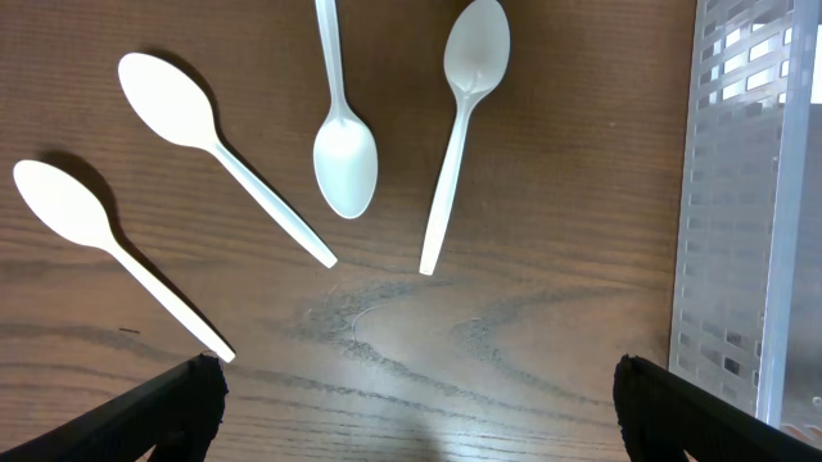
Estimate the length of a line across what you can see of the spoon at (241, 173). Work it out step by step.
Real size: about 17.2 cm
Edges: (124, 56), (333, 265)
Size in pixels = sqrt((333 - 124)^2 + (265 - 56)^2) = 296 px
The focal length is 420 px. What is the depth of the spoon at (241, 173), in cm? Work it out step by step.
Distance from the camera = focal length * real size / size in pixels = 420 * 17.2 / 296 = 24.4 cm
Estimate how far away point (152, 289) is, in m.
0.26
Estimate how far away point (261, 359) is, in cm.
26.2
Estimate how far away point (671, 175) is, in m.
0.25
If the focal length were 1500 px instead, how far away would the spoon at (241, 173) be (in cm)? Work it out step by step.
Distance from the camera = focal length * real size / size in pixels = 1500 * 17.2 / 296 = 87.2 cm
